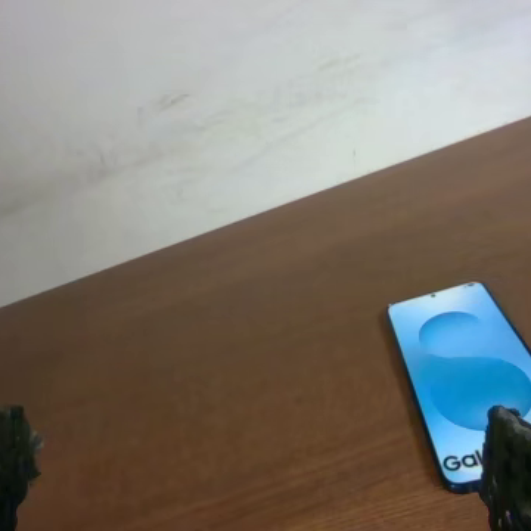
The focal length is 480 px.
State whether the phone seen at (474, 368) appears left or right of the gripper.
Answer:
right
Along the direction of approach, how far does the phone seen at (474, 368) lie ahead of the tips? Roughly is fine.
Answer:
approx. 17 centimetres
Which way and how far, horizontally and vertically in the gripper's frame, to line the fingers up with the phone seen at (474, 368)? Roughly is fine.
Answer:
right: 13 centimetres, down: 12 centimetres
